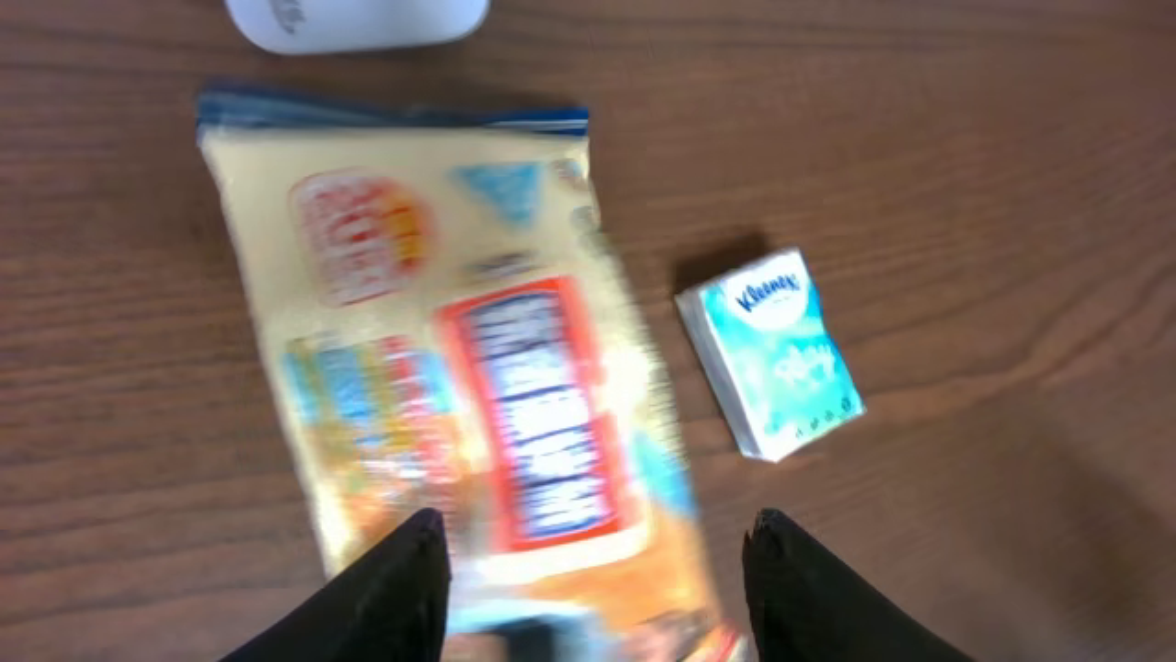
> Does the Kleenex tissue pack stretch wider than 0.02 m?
Yes.
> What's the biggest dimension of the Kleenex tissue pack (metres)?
0.072
